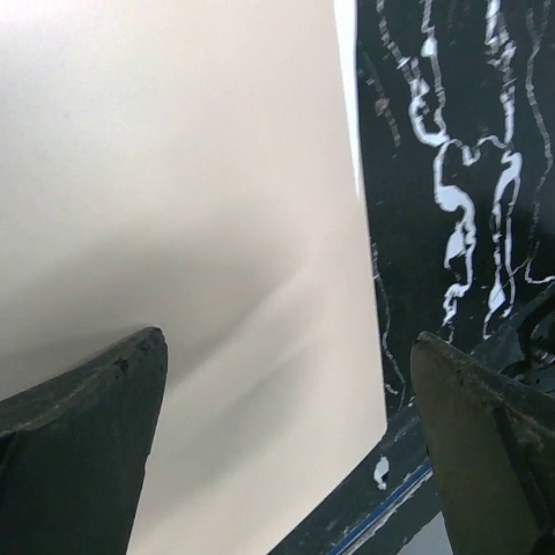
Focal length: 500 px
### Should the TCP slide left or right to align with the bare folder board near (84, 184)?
left

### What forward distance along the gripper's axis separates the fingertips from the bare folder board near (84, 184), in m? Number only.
0.026

